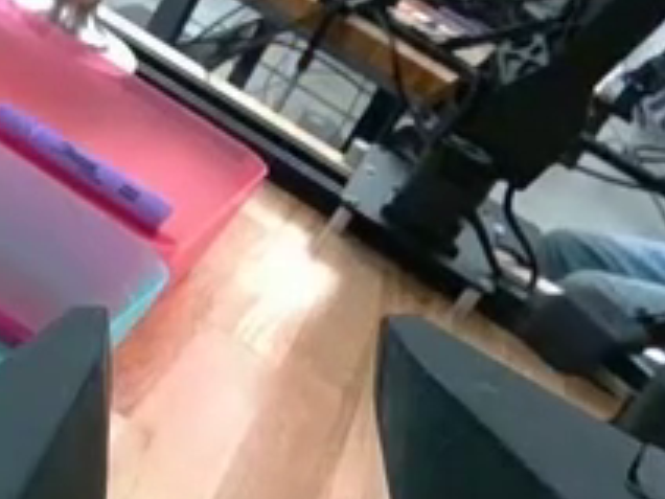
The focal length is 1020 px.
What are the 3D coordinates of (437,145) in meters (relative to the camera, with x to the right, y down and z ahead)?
(0.072, -0.075, 0.752)

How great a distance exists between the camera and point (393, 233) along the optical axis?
75.4cm

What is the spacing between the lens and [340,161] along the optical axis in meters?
0.855

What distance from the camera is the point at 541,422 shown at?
84 mm

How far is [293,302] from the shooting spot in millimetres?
598

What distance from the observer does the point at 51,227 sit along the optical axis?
15.42 inches

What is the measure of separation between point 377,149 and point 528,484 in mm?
813

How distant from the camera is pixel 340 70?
2010 millimetres

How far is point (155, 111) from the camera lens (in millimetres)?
568

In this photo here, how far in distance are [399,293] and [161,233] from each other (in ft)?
0.667

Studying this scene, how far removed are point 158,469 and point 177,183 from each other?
0.714 feet

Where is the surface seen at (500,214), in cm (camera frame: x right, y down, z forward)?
(13.6, -3.0, 88.4)

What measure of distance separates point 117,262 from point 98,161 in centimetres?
18.7

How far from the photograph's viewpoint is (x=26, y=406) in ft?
0.256

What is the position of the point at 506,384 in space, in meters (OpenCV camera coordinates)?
(0.014, 0.011, 0.092)

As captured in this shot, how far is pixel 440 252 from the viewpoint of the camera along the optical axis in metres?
0.765
